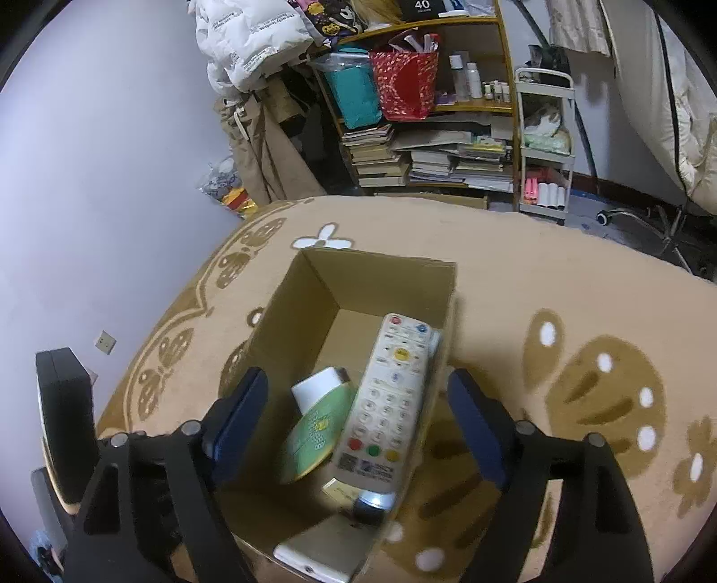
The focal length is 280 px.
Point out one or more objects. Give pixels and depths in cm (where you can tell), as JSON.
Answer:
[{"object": "fan", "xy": [313, 431]}, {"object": "leaning remote control", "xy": [394, 393], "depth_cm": 17.6}]

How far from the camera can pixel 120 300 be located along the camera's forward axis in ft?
2.92

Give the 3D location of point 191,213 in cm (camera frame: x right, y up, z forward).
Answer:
(-76.8, 39.3, 107.5)

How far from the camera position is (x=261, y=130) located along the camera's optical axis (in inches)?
36.08

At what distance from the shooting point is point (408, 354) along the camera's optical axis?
0.20m

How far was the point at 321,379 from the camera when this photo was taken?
26.0cm

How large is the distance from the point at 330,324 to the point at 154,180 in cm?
114.9

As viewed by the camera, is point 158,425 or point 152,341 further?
point 152,341

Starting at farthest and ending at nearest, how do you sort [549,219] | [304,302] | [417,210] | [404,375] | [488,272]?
1. [549,219]
2. [417,210]
3. [488,272]
4. [304,302]
5. [404,375]

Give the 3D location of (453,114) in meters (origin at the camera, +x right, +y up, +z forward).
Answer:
(0.340, 0.646, 0.773)

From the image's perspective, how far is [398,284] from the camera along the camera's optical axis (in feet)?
0.81

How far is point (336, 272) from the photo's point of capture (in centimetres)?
26.9

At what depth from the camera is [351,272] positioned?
26.1cm

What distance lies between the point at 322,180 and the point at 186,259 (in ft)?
2.43

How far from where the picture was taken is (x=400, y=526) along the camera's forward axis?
18.1 centimetres

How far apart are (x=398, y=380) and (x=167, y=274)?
1274mm

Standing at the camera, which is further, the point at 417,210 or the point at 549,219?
the point at 549,219
